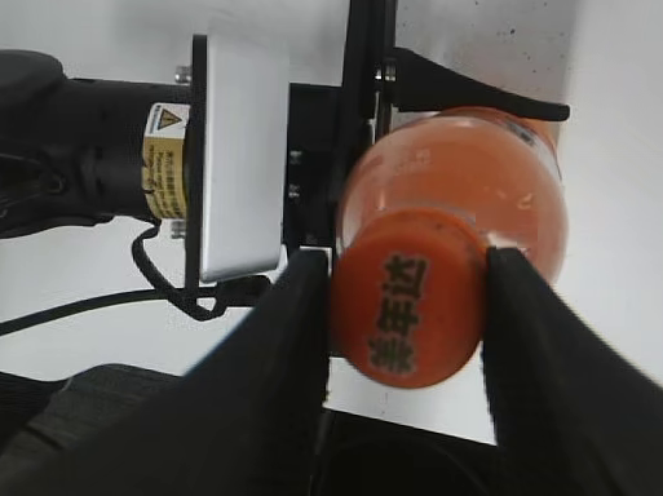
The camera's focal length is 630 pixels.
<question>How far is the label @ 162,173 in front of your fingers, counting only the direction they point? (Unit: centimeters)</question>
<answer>10.8 centimeters</answer>
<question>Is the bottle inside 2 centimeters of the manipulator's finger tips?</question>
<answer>No</answer>
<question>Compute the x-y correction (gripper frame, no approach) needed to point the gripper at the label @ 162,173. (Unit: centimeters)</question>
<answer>Left 8.7 centimeters; down 2.4 centimeters</answer>
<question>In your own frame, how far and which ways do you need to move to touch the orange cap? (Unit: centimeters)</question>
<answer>Left 0.0 centimeters; up 1.1 centimeters; back 1.1 centimeters</answer>
